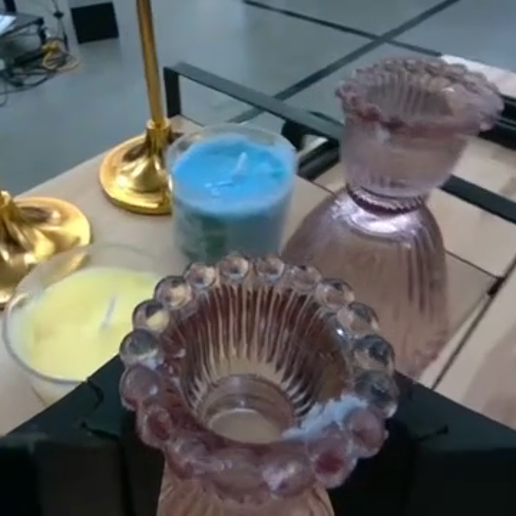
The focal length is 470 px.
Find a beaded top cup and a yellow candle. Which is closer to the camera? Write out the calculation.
Beaded top cup: at (257, 386), depth ≈ 9.2 cm
Yellow candle: at (76, 324), depth ≈ 16.6 cm
Comparison: 9.2 < 16.6
Answer: beaded top cup
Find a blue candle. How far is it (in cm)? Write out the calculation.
Pixel: (232, 162)
Endpoints: (173, 197), (291, 187)
Span in pixels = √((291 - 173)² + (197 - 187)²) = 118 px
Actual span ≈ 4.7 cm
Distance = focal length × actual span / span in pixels = 470 × 4.7 / 118 = 18.7 cm
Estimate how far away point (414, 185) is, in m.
0.122
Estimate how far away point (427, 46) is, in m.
2.643
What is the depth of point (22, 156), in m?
2.110
